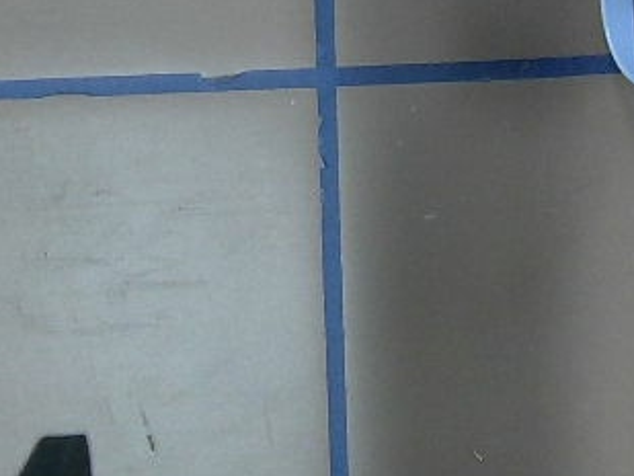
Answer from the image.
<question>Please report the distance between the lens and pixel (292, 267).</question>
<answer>Looks like 0.501 m.</answer>
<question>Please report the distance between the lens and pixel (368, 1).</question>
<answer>Looks like 0.472 m.</answer>
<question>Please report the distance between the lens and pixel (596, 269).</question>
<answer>Looks like 0.499 m.</answer>
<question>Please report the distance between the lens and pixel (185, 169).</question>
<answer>Looks like 0.491 m.</answer>
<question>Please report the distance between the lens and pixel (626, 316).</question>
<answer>Looks like 0.504 m.</answer>
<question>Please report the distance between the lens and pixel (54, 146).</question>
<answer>Looks like 0.489 m.</answer>
